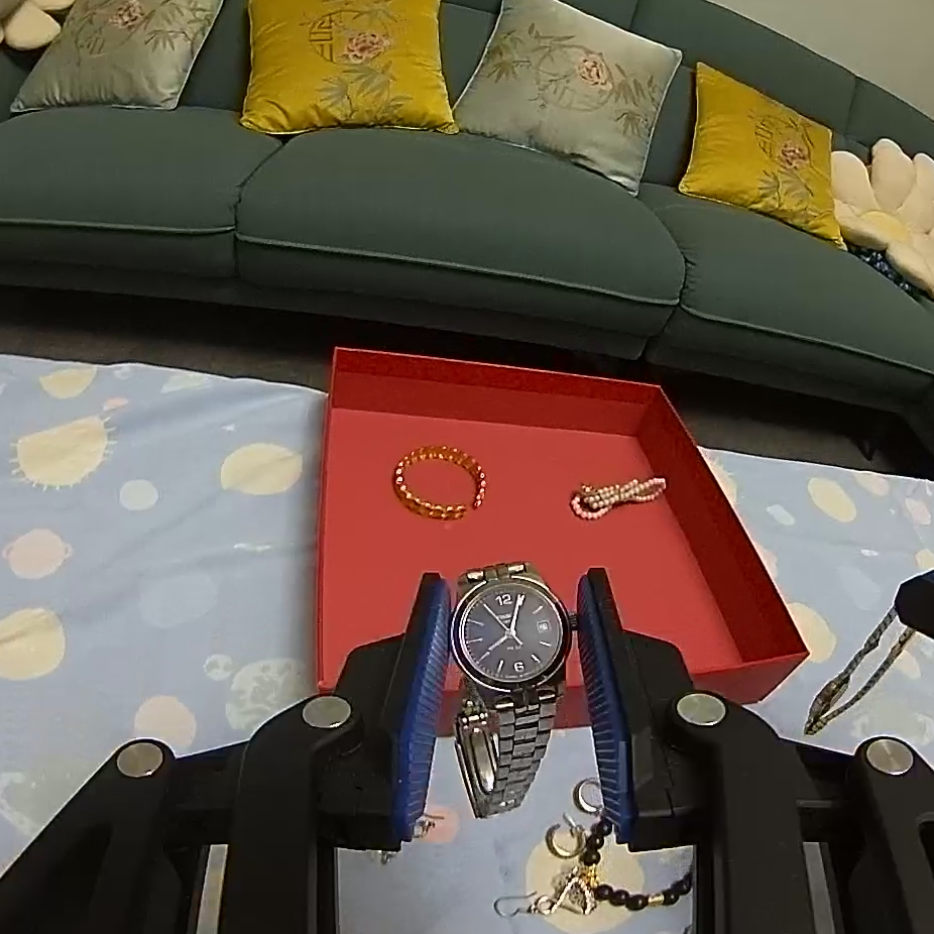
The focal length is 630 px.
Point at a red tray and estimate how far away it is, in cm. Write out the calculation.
Location: (680, 560)
Endpoints: (320, 520), (744, 531)
Size in pixels = √((744 − 320)² + (531 − 520)²) = 424 px
Actual size ≈ 24.9 cm
Distance from the camera = focal length × actual size / size in pixels = 630 × 24.9 / 424 = 37.0 cm
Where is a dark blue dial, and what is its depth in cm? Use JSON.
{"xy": [512, 627], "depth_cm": 11.8}
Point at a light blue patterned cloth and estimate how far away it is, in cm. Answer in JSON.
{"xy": [59, 564], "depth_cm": 26.0}
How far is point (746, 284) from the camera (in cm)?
99.5
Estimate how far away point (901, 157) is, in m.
1.371
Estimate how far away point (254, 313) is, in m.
1.194
